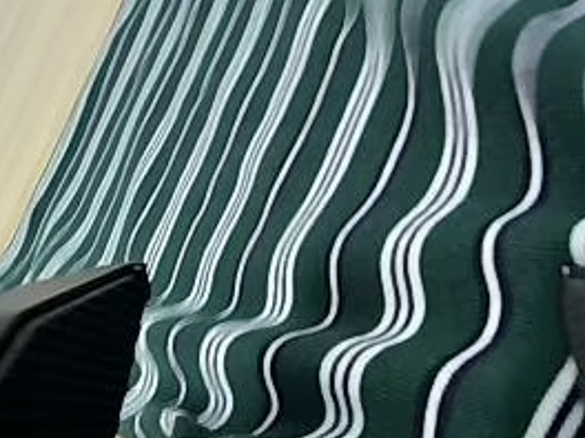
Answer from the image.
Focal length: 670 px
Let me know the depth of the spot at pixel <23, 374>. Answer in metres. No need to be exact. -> 0.07 metres.
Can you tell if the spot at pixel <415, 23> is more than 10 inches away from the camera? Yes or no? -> No.
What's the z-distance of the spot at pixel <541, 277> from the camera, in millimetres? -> 105 millimetres.
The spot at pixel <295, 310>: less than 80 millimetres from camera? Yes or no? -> No.
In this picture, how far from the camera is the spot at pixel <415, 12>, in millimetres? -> 151 millimetres.
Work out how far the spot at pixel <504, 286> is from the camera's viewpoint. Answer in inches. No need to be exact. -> 4 inches.
